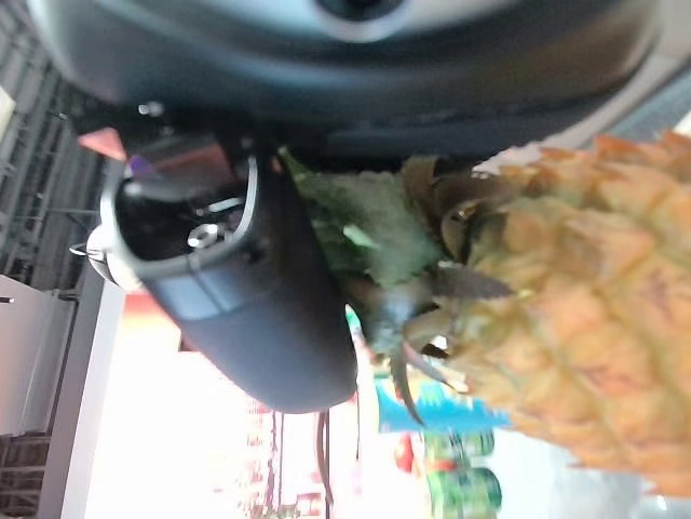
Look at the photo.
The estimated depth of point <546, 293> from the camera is 7.8 cm.
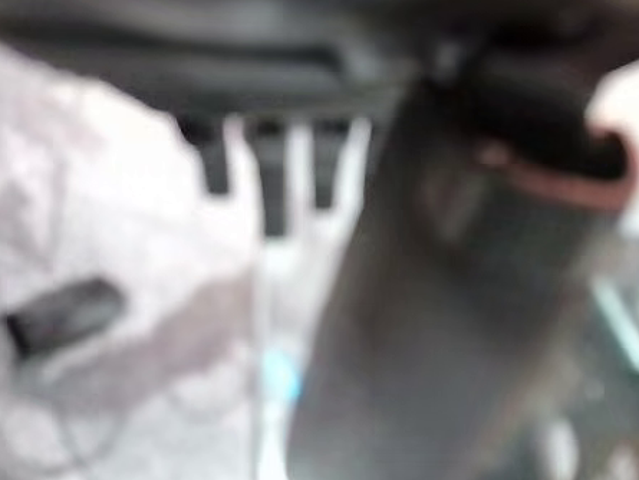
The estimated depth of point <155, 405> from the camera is 47.7 cm.
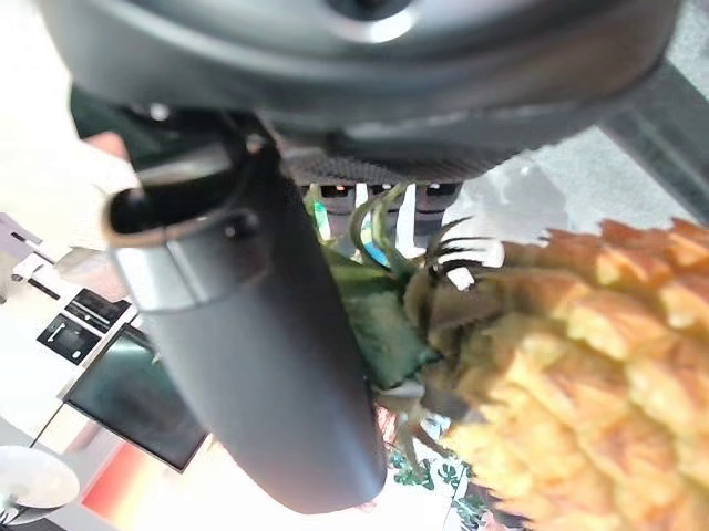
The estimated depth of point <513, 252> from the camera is 10.1 cm.
